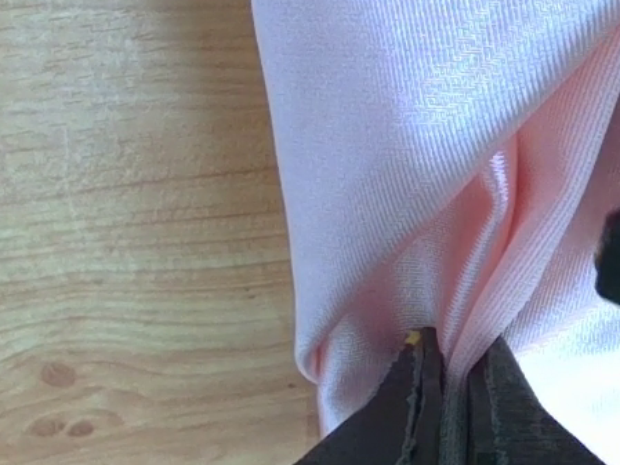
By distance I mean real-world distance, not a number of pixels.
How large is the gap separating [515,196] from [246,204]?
41 millimetres

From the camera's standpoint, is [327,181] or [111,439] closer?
[327,181]

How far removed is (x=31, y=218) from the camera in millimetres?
142

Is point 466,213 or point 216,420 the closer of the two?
point 466,213

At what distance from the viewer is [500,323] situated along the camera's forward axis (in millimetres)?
134

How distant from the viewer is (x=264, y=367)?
0.155 m

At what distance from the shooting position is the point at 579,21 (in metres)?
0.124

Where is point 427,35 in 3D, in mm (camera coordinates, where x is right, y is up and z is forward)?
(17, 28, 127)

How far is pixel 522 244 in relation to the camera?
0.131m

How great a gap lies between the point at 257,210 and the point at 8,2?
1.75 inches

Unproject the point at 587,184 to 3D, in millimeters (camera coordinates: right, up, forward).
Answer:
(43, 7, 134)

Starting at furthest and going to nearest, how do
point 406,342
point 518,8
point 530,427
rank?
point 406,342 > point 518,8 > point 530,427

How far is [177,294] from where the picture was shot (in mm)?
148

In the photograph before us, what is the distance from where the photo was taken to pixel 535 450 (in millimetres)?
92

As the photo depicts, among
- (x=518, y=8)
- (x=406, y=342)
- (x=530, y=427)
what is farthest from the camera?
(x=406, y=342)

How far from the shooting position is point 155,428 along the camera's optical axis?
0.159 metres

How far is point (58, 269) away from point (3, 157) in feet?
0.063

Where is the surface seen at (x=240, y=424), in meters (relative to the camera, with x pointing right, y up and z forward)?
(-0.011, -0.033, 0.160)

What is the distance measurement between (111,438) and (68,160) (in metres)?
0.051

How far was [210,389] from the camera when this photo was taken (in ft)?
0.513

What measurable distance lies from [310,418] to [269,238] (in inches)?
1.43
